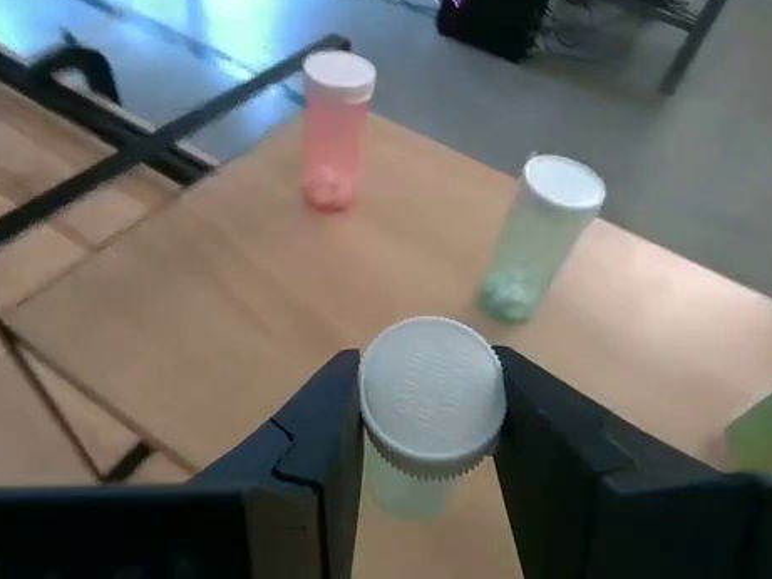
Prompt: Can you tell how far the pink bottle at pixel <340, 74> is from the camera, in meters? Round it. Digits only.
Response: 0.19

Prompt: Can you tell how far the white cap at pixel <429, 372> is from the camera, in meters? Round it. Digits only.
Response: 0.09

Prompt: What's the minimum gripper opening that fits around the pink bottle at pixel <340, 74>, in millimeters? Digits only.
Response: 23

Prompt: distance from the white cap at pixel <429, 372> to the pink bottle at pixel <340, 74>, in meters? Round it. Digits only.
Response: 0.14

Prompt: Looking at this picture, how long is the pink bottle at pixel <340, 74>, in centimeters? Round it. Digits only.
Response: 7

